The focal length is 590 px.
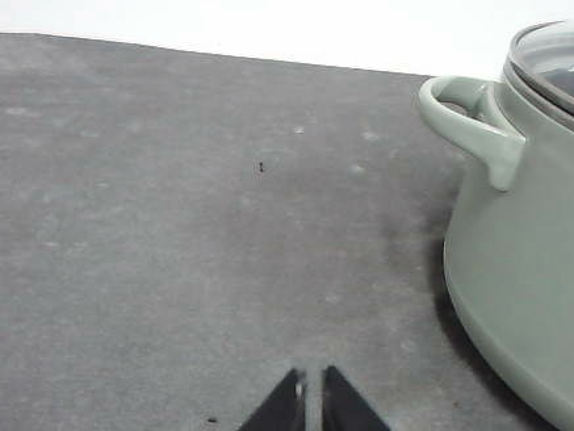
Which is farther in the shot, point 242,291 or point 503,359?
point 242,291

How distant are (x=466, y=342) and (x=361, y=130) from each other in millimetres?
284

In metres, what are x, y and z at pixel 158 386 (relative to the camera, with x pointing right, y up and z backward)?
(-0.058, -0.078, -0.271)

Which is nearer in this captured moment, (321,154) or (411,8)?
(321,154)

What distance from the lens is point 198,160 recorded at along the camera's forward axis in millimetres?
473

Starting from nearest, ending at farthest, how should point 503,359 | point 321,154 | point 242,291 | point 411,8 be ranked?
1. point 503,359
2. point 242,291
3. point 321,154
4. point 411,8

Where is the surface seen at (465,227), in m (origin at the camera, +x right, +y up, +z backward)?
(0.086, -0.006, -0.284)

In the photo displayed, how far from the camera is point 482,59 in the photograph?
718 mm

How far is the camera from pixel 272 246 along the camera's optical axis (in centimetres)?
37.7

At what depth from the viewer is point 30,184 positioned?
0.420 metres

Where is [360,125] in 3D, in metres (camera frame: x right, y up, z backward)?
(0.070, 0.085, -0.567)

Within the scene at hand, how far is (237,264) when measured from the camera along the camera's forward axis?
0.357 metres

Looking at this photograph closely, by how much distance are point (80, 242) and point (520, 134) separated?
0.257 meters

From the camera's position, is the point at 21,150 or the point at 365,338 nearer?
the point at 365,338

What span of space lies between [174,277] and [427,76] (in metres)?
0.490

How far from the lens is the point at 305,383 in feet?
0.854

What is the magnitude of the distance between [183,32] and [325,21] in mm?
164

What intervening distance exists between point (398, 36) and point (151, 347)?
1.750 ft

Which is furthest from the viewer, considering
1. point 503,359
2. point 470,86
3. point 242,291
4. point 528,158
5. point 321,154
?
point 321,154

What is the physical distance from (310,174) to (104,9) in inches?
14.79

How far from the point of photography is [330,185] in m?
0.454

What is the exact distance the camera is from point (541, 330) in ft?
0.763

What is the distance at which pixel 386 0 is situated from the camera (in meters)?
0.683
